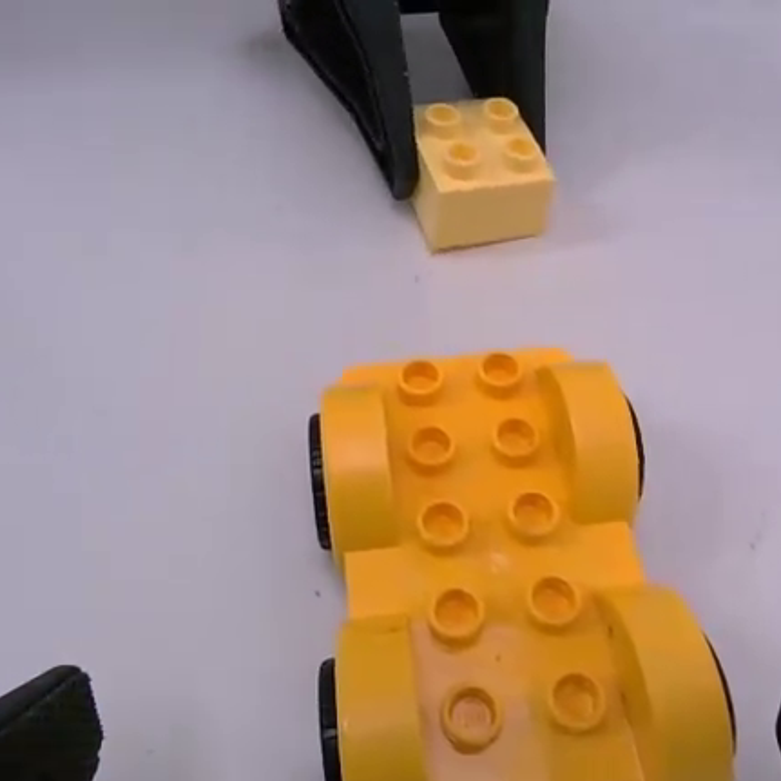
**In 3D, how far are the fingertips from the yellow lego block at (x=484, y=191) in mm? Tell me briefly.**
The yellow lego block at (x=484, y=191) is located 131 mm from the end effector's fingertips.

